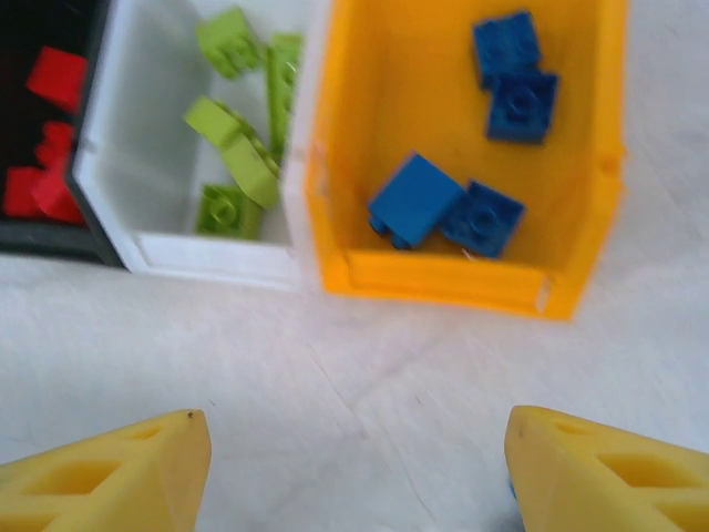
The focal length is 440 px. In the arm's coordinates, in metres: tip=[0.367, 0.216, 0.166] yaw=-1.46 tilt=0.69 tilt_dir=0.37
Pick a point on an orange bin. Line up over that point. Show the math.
Orange bin: pixel (443, 278)
Spot straight below the gripper: (414, 386)
Offset right in the picture ≈ 0.019 m
Offset up in the picture ≈ 0.051 m
Picture right, in the arm's axes = (cos(yaw), sin(yaw)) = (cos(-1.46), sin(-1.46)) = (0.111, -0.994)
Picture up, in the arm's axes = (-sin(yaw), cos(yaw)) = (0.994, 0.111)
Move = offset right × picture right + offset up × picture up = 0.019 × (0.111, -0.994) + 0.051 × (0.994, 0.111) = (0.053, -0.013) m
Goal = tip + move = (0.367, 0.216) + (0.053, -0.013) = (0.420, 0.203) m
Distance to move = √(0.053² + (-0.013)²) = 0.055 m
Lined up already (within 0.02 m)? 0.055 ≥ 0.02, so no
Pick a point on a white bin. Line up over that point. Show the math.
White bin: pixel (201, 258)
Spot straight below the gripper: (414, 386)
Offset right in the picture ≈ -0.108 m
Offset up in the picture ≈ 0.069 m
Picture right, in the arm's axes = (cos(yaw), sin(yaw)) = (cos(-1.46), sin(-1.46)) = (0.111, -0.994)
Picture up, in the arm's axes = (-sin(yaw), cos(yaw)) = (0.994, 0.111)
Move = offset right × picture right + offset up × picture up = -0.108 × (0.111, -0.994) + 0.069 × (0.994, 0.111) = (0.057, 0.115) m
Goal = tip + move = (0.367, 0.216) + (0.057, 0.115) = (0.424, 0.331) m
Distance to move = √(0.057² + 0.115²) = 0.128 m
Lined up already (within 0.02 m)? 0.128 ≥ 0.02, so no
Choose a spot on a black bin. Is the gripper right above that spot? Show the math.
Black bin: pixel (44, 235)
Spot straight below the gripper: (414, 386)
Offset right in the picture ≈ -0.214 m
Offset up in the picture ≈ 0.090 m
Picture right, in the arm's axes = (cos(yaw), sin(yaw)) = (cos(-1.46), sin(-1.46)) = (0.111, -0.994)
Picture up, in the arm's axes = (-sin(yaw), cos(yaw)) = (0.994, 0.111)
Move = offset right × picture right + offset up × picture up = -0.214 × (0.111, -0.994) + 0.090 × (0.994, 0.111) = (0.066, 0.223) m
Goal = tip + move = (0.367, 0.216) + (0.066, 0.223) = (0.433, 0.439) m
Distance to move = √(0.066² + 0.223²) = 0.233 m
Lined up (within 0.02 m)? 0.233 ≥ 0.02, so no
